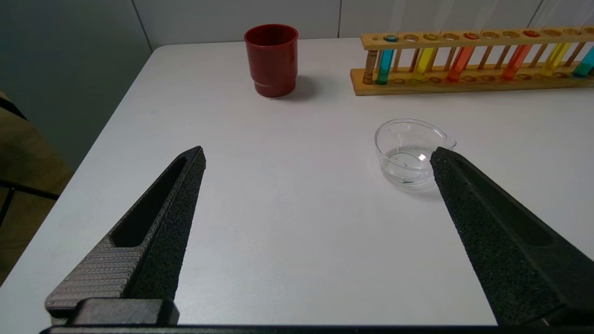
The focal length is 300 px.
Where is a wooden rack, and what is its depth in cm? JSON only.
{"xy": [481, 79], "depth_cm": 48.6}
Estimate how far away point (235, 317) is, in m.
0.266
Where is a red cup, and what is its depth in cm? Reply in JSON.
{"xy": [271, 38], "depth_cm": 48.8}
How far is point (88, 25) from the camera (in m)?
0.617
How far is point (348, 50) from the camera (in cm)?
58.6
